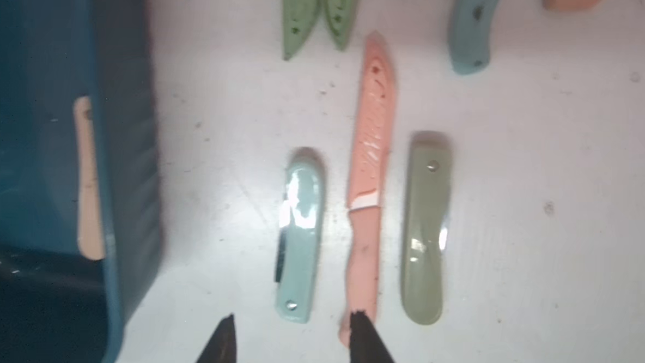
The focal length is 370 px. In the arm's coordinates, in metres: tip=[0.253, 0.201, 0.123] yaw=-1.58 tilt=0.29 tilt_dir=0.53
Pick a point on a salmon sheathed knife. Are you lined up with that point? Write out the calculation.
Salmon sheathed knife: pixel (375, 120)
Spot straight below the gripper: (335, 176)
Offset right in the image ≈ 0.021 m
Offset up in the image ≈ 0.032 m
Image right, in the arm's axes = (cos(yaw), sin(yaw)) = (cos(-1.58), sin(-1.58)) = (-0.009, -1.000)
Image up, in the arm's axes = (-sin(yaw), cos(yaw)) = (1.000, -0.009)
Move = offset right × image right + offset up × image up = 0.021 × (-0.009, -1.000) + 0.032 × (1.000, -0.009) = (0.032, -0.021) m
Target = tip + move = (0.253, 0.201) + (0.032, -0.021) = (0.285, 0.180) m
Distance to move = √(0.032² + (-0.021)²) = 0.038 m
Lined up (within 0.02 m)? 0.038 ≥ 0.02, so no
